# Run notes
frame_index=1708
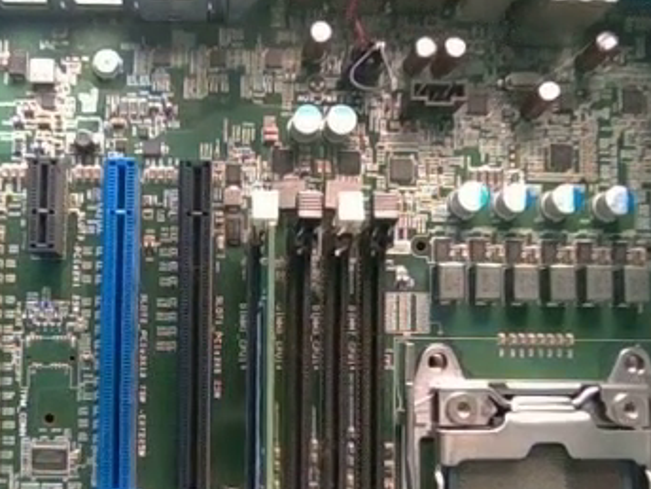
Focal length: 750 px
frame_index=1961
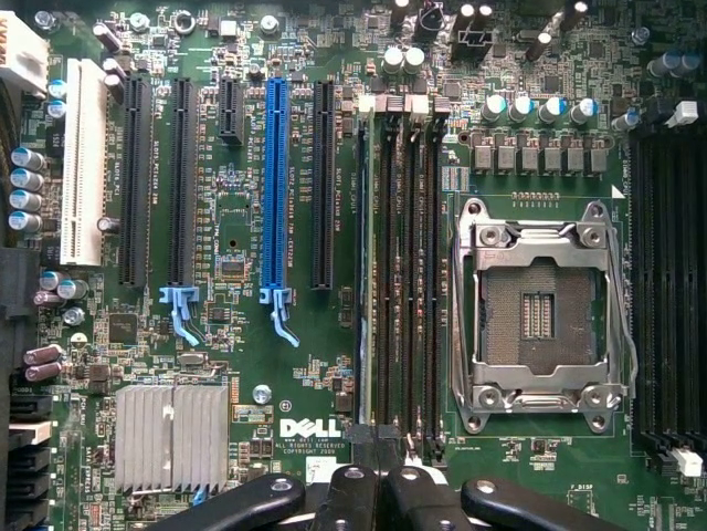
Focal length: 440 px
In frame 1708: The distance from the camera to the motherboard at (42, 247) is 19cm.
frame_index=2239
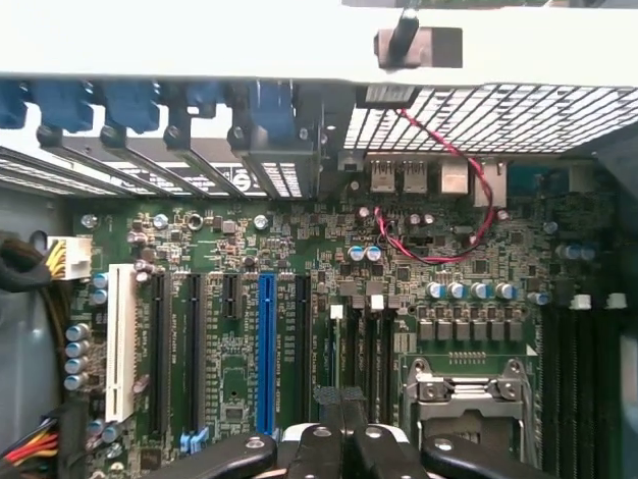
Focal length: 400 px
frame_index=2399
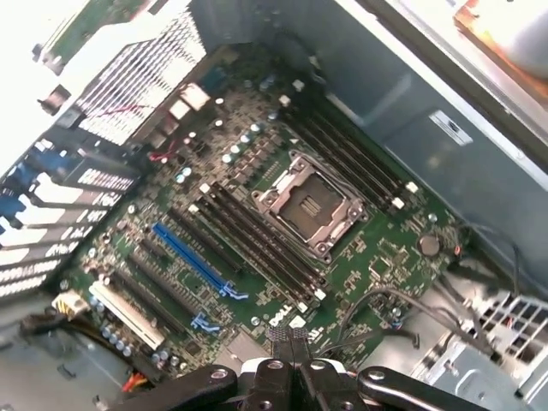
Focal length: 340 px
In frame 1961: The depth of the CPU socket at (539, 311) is 19cm.
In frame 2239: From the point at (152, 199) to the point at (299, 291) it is 10cm.
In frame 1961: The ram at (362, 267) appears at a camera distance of 19cm.
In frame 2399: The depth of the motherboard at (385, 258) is 34cm.
